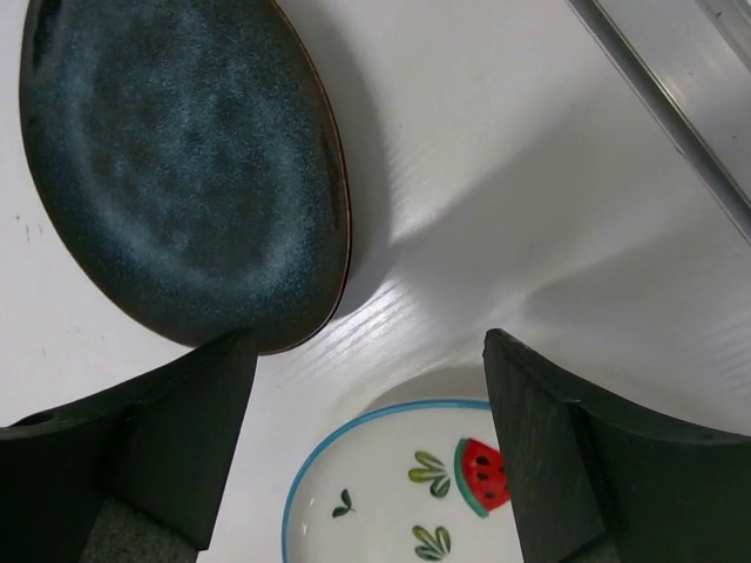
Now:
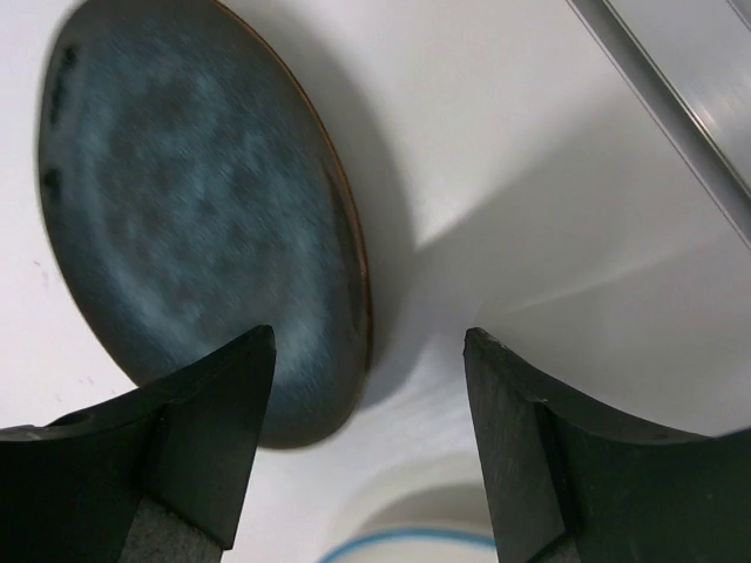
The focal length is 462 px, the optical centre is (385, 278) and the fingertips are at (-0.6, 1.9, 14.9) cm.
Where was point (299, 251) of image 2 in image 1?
[283, 167]
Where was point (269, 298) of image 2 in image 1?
[256, 217]
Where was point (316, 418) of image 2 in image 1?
[303, 317]
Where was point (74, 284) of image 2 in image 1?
[62, 226]
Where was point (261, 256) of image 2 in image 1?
[246, 177]
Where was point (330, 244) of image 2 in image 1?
[314, 157]
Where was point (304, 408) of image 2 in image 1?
[291, 312]
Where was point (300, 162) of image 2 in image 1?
[284, 82]
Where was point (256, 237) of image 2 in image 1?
[241, 160]
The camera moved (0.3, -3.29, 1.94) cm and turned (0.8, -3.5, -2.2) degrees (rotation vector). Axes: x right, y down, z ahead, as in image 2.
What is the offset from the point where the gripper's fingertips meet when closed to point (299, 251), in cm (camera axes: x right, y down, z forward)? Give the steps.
In image 1: (283, 167)
Lens distortion: small
Corrected for the turn = (283, 167) rotated by (-0.8, 3.5, 2.2) degrees = (317, 172)
Parallax in y = 172 - 251 = -79 px
Pixels from centre = 172 - 278 = -106 px
Depth = (focal length * move down - pixels from centre * move ahead) / parallax = (462 * (-3.29) - (-106) * 1.94) / (-79) = (-1519.98 - (-205.64)) / (-79) = -1314.34 / (-79) = 16.6 cm
Right of the camera = (x - centre x) * depth / focal length = (299 - 385) * 16.6 / 462 = -3.1 cm
Down from the camera = (y - centre y) * depth / focal length = (251 - 278) * 16.6 / 462 = -1.0 cm
Offset = (right, down, depth) - fingertips = (-3.1, -1.0, 16.6) - (-0.6, 1.9, 14.9) = (-2.5, -2.9, 1.7) cm
Would closing now pinch that exact spot? no
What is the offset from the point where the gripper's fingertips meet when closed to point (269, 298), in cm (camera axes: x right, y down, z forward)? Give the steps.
In image 1: (256, 217)
Lens distortion: small
Corrected for the turn = (256, 217) rotated by (-0.8, 3.5, 2.2) degrees = (288, 220)
Parallax in y = 220 - 298 = -78 px
Pixels from centre = 220 - 278 = -58 px
Depth = (focal length * move down - pixels from centre * move ahead) / parallax = (462 * (-3.29) - (-58) * 1.94) / (-78) = (-1519.98 - (-112.52)) / (-78) = -1407.46 / (-78) = 18.0 cm
Right of the camera = (x - centre x) * depth / focal length = (269 - 385) * 18.0 / 462 = -4.5 cm
Down from the camera = (y - centre y) * depth / focal length = (298 - 278) * 18.0 / 462 = 0.8 cm
Offset = (right, down, depth) - fingertips = (-4.5, 0.8, 18.0) - (-0.6, 1.9, 14.9) = (-3.9, -1.1, 3.1) cm
Would closing now pinch that exact spot? no
